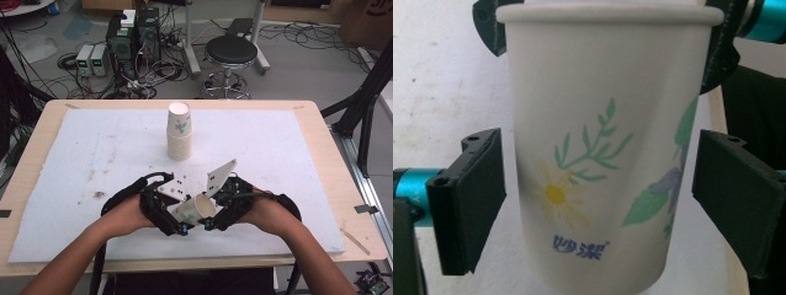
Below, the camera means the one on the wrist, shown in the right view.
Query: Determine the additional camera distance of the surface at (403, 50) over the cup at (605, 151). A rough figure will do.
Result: 14 cm farther.
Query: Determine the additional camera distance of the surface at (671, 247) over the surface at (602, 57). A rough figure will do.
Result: 11 cm farther.
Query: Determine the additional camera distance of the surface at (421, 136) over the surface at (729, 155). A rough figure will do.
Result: 10 cm farther.
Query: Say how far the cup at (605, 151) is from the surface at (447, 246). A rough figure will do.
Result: That's roughly 4 cm.
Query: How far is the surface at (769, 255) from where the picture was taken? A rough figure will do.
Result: It's about 7 cm away.
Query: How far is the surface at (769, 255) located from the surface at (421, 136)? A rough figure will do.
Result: I'd say 19 cm.
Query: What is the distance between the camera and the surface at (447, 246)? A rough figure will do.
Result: The depth is 7 cm.
